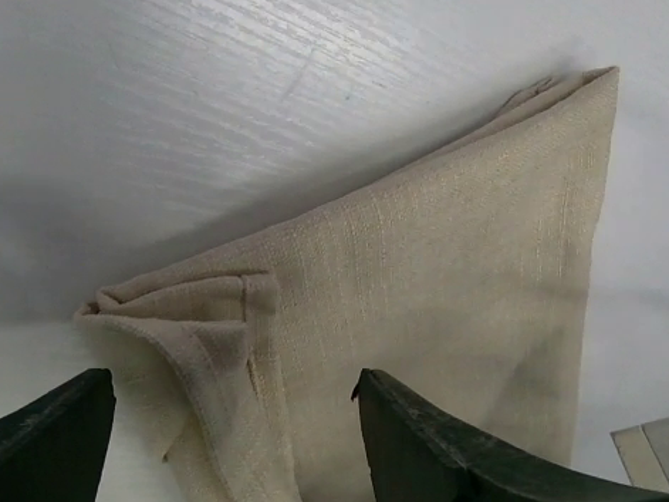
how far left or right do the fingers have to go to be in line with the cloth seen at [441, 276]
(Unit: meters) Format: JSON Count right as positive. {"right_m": 0.075}
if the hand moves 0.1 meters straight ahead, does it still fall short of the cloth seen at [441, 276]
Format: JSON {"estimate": false}
